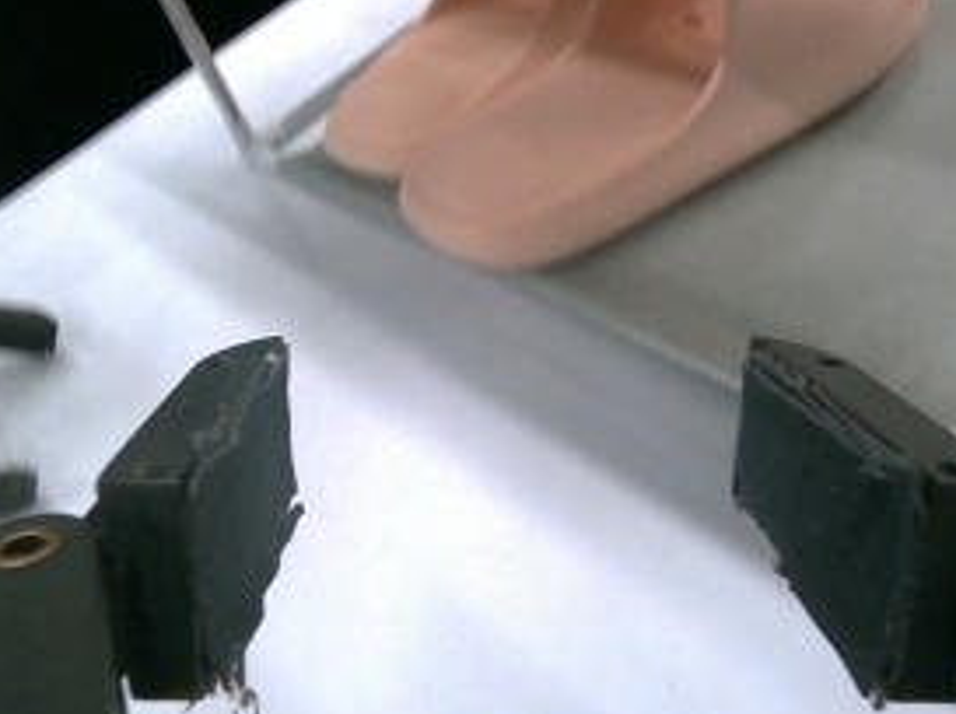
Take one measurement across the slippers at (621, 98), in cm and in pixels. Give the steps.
Real span ≈ 22.6 cm
Edge pixels: (341, 98), (852, 98)
Span in pixels = 852 - 341 = 511 px
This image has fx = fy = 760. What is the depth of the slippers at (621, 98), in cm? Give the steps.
Distance = focal length · real span / span in pixels = 760 · 22.6 / 511 = 33.6 cm
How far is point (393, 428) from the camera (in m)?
0.276
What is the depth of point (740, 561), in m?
0.211
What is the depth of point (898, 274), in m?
0.250
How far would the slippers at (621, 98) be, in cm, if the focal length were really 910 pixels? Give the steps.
Distance = focal length · real span / span in pixels = 910 · 22.6 / 511 = 40.2 cm
